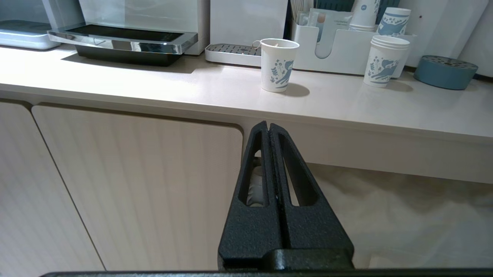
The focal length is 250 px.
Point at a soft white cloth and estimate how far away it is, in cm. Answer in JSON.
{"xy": [416, 218], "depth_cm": 69.2}
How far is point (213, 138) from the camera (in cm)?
46.9
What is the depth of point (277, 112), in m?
0.435
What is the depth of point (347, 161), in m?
0.485
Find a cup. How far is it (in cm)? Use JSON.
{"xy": [279, 48], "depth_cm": 45.1}
